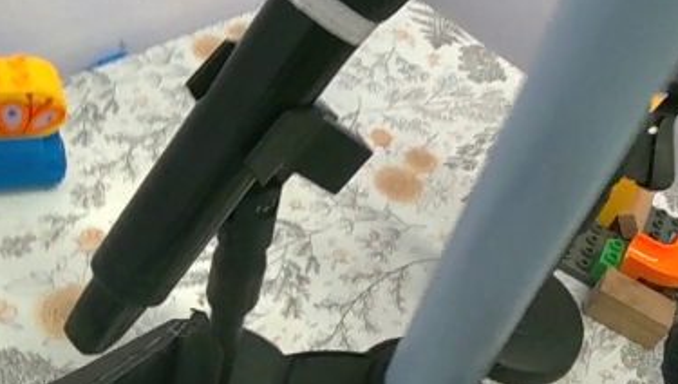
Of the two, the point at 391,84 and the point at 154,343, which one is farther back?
The point at 391,84
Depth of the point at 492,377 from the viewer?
Roughly 0.51 meters
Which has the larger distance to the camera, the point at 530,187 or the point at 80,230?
The point at 80,230
